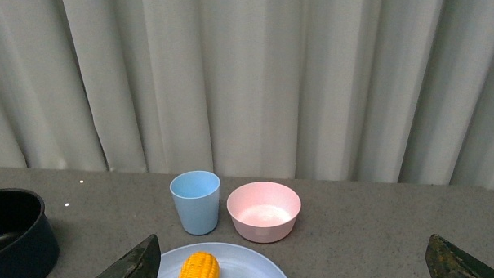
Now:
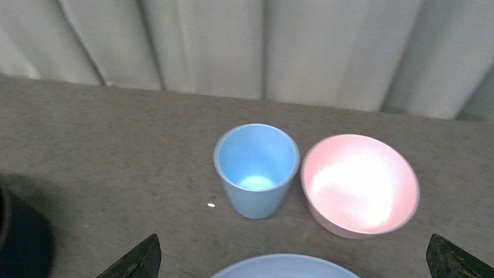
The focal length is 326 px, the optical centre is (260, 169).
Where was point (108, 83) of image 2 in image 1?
[111, 169]
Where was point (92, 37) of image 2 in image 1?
[106, 136]
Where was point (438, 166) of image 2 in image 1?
[329, 205]
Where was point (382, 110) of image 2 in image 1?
[295, 178]
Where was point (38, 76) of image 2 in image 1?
[65, 167]
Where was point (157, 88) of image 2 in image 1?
[144, 171]
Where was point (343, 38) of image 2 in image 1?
[255, 128]
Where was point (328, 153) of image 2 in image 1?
[249, 194]
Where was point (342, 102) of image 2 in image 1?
[267, 173]
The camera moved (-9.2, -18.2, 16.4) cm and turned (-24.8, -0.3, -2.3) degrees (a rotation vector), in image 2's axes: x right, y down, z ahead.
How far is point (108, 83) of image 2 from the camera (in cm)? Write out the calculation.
Match in image 1: (111, 169)
Lens distortion: small
With the camera's turn undone = (111, 169) rotated by (24.8, 0.3, 2.3) degrees = (101, 12)
Shift in y = 12 - 83 = -71 px
Pixels from centre = 12 - 169 = -157 px
Depth = (focal length * move down - pixels from centre * move ahead) / shift = (326 * (-18.2) - (-157) * 16.4) / (-71) = (-5933.2 - (-2574.8)) / (-71) = -3358.4 / (-71) = 47.3 cm
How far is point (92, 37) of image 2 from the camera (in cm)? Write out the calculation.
Match in image 1: (106, 136)
Lens distortion: small
With the camera's turn undone = (106, 136) rotated by (24.8, 0.3, 2.3) degrees = (88, -31)
Shift in y = -31 - 37 = -68 px
Pixels from centre = -31 - 169 = -200 px
Depth = (focal length * move down - pixels from centre * move ahead) / shift = (326 * (-18.2) - (-200) * 16.4) / (-68) = (-5933.2 - (-3280)) / (-68) = -2653.2 / (-68) = 39.0 cm
